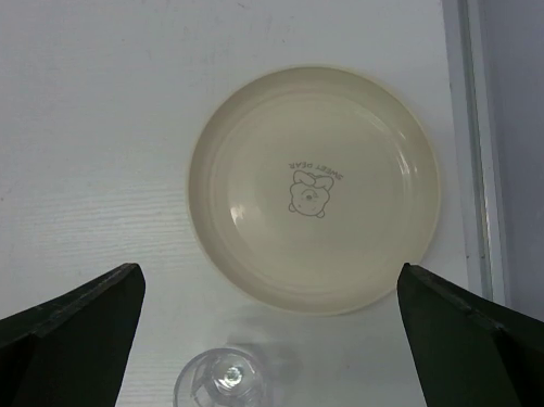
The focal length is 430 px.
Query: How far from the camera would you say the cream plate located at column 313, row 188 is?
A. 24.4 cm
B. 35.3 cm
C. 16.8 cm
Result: B
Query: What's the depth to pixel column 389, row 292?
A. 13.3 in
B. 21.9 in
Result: A
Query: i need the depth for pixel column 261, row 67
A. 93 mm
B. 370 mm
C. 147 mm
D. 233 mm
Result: B
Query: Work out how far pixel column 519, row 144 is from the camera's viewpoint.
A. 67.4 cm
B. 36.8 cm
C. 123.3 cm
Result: B
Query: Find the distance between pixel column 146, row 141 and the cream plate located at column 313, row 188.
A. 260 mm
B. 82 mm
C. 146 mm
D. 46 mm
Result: C
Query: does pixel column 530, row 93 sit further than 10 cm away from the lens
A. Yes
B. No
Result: A
